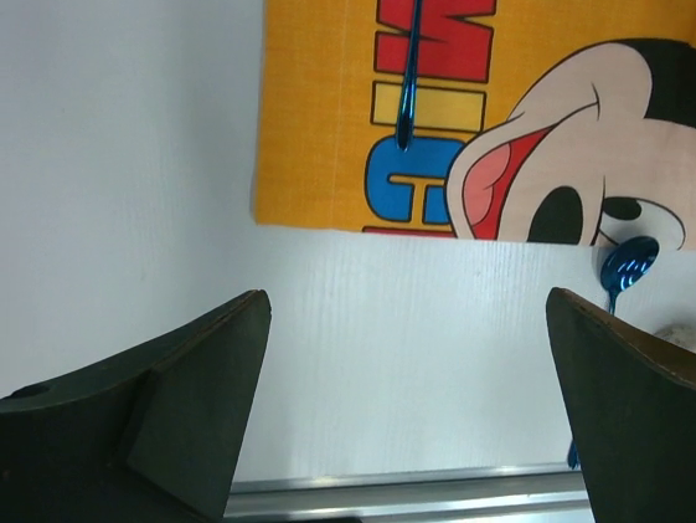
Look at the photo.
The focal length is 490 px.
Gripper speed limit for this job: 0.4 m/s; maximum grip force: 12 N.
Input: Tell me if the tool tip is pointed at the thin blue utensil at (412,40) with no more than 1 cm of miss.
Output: no
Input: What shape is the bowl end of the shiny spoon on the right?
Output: It is a rounded oval.
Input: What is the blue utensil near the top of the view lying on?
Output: The orange cartoon cloth
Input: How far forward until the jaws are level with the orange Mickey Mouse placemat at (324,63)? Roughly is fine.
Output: 19 cm
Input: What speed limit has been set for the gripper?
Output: The gripper speed limit is 0.4 m/s.
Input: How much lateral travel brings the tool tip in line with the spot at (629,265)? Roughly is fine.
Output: right by 16 cm
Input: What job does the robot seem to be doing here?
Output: It seems to be picking up or arranging cutlery on a table, though the exact goal isn't clear.
